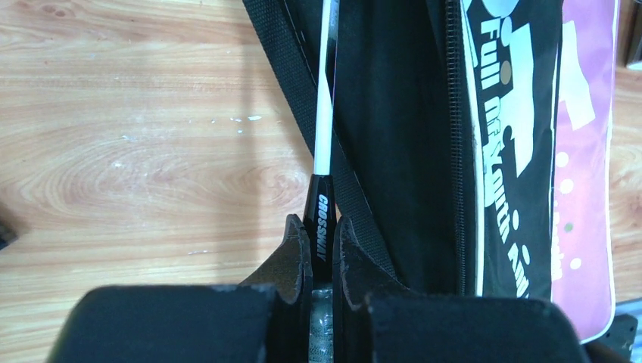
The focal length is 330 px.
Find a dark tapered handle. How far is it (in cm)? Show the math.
Location: (319, 215)
Edges: (306, 228), (335, 228)
Apparent span = 335 − 306 = 29 px
Physical span ≈ 1.1 cm
Depth = focal length × physical span / apparent span = 330 × 1.1 / 29 = 12.5 cm
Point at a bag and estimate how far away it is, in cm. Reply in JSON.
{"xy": [449, 62], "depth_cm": 13.3}
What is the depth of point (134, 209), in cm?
21.2
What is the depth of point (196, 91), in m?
0.209
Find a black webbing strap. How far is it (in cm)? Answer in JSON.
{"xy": [282, 37], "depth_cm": 20.6}
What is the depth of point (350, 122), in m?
0.236
